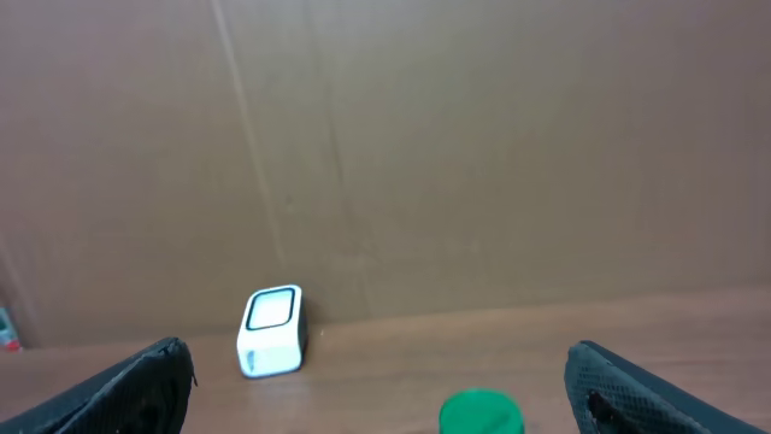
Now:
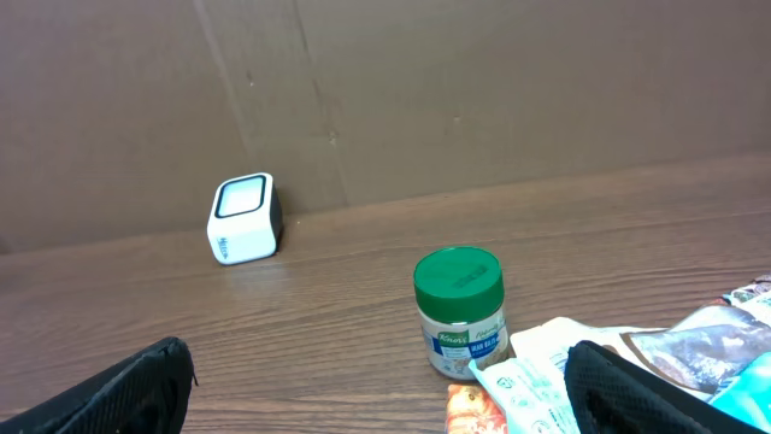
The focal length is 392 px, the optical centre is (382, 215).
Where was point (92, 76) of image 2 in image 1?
[151, 193]
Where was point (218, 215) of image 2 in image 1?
[248, 327]
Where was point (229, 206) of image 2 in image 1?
[259, 318]
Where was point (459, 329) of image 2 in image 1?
out of view
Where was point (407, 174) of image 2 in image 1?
[428, 292]
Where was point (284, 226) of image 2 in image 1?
[309, 336]
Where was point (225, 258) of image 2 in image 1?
[251, 371]
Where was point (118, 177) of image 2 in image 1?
[157, 281]
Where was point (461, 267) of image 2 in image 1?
[484, 413]
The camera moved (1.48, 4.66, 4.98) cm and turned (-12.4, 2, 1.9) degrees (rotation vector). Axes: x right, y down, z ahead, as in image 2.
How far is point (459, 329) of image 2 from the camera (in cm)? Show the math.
Same point in image 1: out of view, so can't triangulate
Depth ≈ 27.0 cm
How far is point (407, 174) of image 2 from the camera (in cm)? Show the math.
Same point in image 1: (428, 292)
Lens distortion: small
With the camera's turn undone = (428, 292) rotated by (12.4, -2, -1.9) degrees = (415, 205)
Shift in y = 205 - 174 = 31 px
Pixels from centre = 205 - 215 = -10 px
Depth = (focal length × move down - pixels from centre × move ahead) / shift = (392 × 4.66 - (-10) × 4.98) / 31 = (1826.72 - (-49.8)) / 31 = 1876.52 / 31 = 60.5 cm
